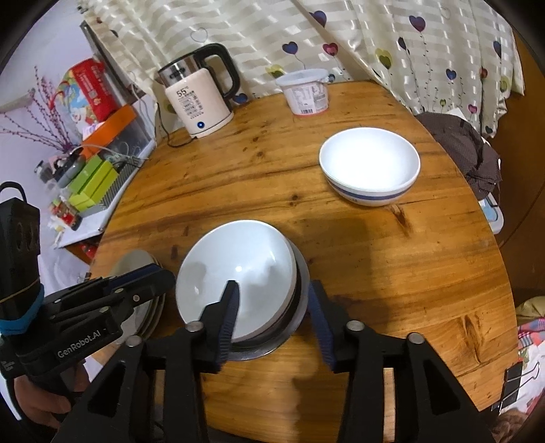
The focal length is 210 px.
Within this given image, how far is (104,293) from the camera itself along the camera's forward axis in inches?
5.32

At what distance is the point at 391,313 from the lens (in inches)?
6.24

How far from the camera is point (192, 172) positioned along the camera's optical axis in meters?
0.412

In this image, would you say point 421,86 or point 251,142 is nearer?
point 251,142

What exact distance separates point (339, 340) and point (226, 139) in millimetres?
478

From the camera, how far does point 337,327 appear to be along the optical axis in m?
0.075

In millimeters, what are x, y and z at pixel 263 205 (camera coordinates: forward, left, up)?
(285, 12, 35)

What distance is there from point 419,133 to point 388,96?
0.190m

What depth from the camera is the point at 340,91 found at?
0.451 metres

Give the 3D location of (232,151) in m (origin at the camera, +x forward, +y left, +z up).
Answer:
(0.405, 0.082, 0.166)

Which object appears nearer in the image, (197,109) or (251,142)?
(251,142)

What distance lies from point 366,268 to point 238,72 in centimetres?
61.1

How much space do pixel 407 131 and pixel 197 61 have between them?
0.510 m

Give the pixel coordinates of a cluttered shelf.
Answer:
[85,164]

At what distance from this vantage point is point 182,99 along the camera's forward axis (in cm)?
42.0

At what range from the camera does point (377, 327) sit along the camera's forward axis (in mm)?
156

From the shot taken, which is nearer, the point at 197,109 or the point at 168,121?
the point at 197,109

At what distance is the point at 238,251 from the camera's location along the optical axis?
199 mm
